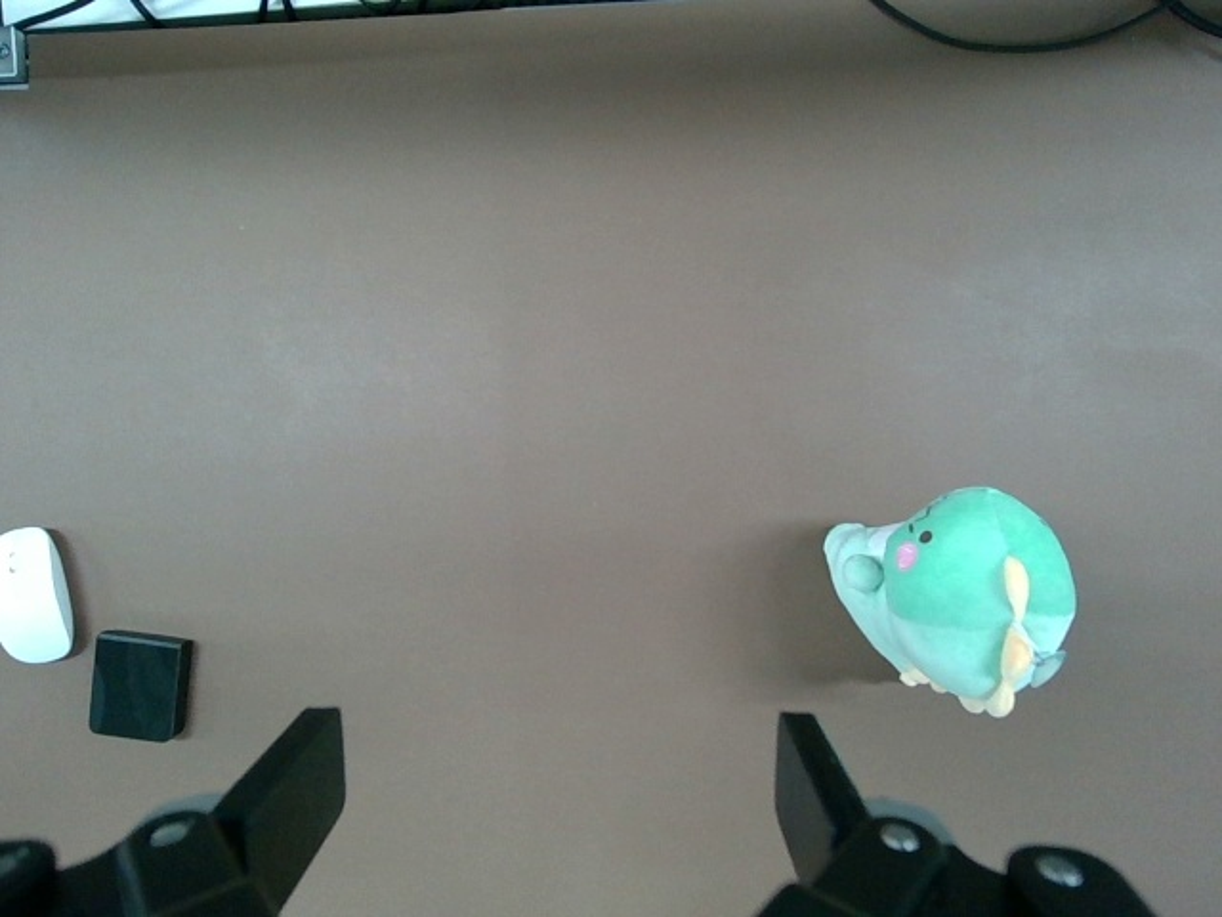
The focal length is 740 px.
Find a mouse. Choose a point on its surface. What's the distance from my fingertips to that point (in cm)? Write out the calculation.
Where the fingertips would meet: pixel (567, 730), depth ~ 16.4 cm
Mouse: pixel (35, 606), depth ~ 59.8 cm
Forward = object depth - fingertip depth = 59.8 - 16.4 = 43.4 cm
Right of the fingertips ~ -46.4 cm
Down from the fingertips ~ 5.9 cm
Straight-line distance = sqrt(forward**2 + right**2 + down**2) = sqrt(43.4**2 + (-46.4)**2 + 5.9**2) = 63.8 cm
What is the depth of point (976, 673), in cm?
41.7
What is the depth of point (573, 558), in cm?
60.0
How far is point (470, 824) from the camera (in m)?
0.61
